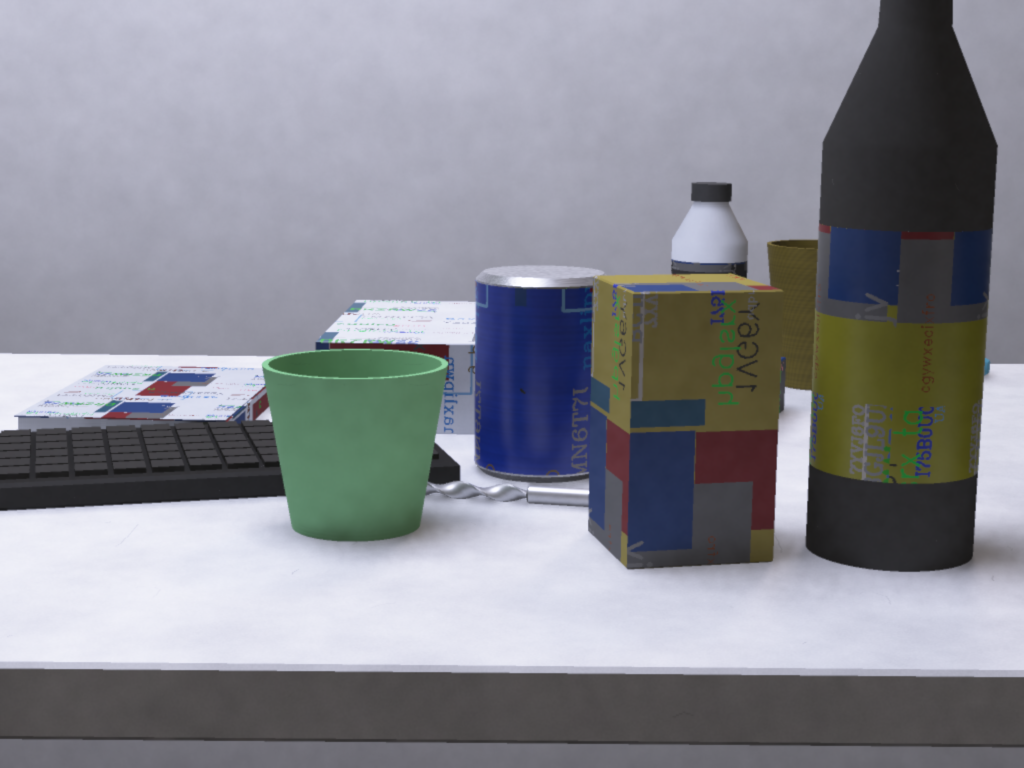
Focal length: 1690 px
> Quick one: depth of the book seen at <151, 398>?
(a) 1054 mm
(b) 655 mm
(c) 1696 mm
a
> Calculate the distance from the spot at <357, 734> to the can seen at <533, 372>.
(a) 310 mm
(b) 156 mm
a
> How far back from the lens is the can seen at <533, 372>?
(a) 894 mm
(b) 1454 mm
a
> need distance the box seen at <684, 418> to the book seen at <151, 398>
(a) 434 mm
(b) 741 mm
a
